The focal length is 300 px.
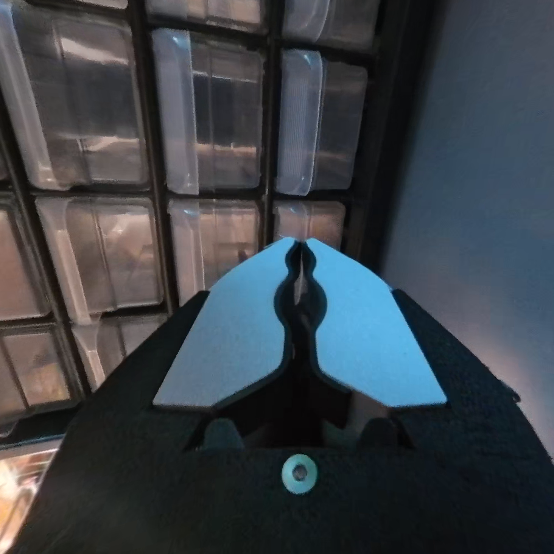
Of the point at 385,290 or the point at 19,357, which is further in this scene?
the point at 19,357

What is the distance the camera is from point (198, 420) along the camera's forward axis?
64 mm

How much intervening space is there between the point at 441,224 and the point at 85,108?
0.14 m

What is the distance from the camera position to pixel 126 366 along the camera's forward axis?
0.252 feet

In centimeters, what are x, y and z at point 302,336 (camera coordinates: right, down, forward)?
(1.3, 2.6, 13.7)

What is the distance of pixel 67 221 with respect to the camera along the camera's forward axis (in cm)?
12.8

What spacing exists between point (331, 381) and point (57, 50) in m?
0.13

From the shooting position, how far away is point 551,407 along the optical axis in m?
0.08

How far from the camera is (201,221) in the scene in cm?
14.1

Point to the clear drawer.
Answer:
(309,221)

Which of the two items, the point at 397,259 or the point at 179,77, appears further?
the point at 397,259

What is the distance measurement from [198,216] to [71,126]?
0.172 feet

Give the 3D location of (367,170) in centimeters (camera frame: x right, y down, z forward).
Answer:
(4.5, -5.3, 14.2)

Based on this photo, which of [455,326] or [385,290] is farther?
[455,326]

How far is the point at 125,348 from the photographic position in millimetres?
166

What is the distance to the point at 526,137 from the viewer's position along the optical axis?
0.08 meters

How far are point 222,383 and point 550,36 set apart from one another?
125 mm

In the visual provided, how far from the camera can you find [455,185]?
111mm
